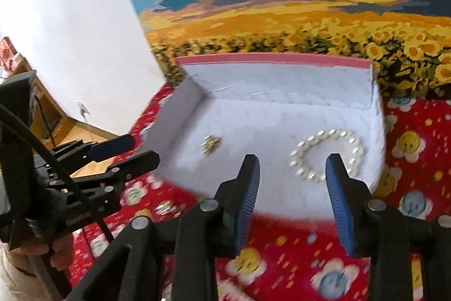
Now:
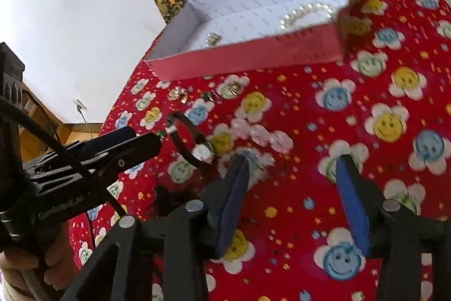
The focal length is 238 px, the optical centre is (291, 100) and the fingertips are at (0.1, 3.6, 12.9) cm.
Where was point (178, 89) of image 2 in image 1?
[169, 204]
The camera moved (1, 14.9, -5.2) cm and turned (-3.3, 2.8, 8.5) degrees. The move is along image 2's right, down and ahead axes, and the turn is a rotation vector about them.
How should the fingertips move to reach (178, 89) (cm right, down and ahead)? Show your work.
Same point in image 1: (169, 204)
Lens distortion: too large to triangulate
Depth ≈ 29.7 cm
Right of the camera ≈ -15.3 cm
Down from the camera ≈ -1.5 cm
From the fingertips = (right, down, depth) - fingertips = (-15.3, -1.5, 29.7) - (0.1, 3.6, 12.9) = (-15.4, -5.1, 16.8) cm
Would closing now pinch that exact spot? no
